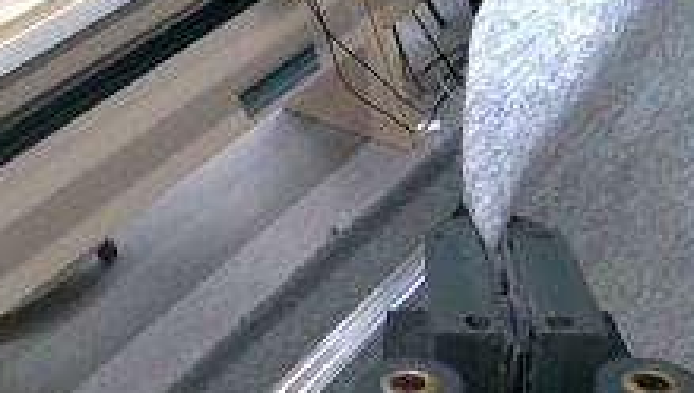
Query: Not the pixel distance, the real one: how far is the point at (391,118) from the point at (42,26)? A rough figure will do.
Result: 3 ft.
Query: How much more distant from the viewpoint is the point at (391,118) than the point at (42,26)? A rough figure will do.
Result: 2 ft.
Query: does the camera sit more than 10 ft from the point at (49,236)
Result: No.
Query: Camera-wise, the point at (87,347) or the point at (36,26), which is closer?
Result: The point at (36,26).
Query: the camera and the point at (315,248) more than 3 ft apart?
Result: Yes.
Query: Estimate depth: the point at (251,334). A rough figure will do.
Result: 5 ft.
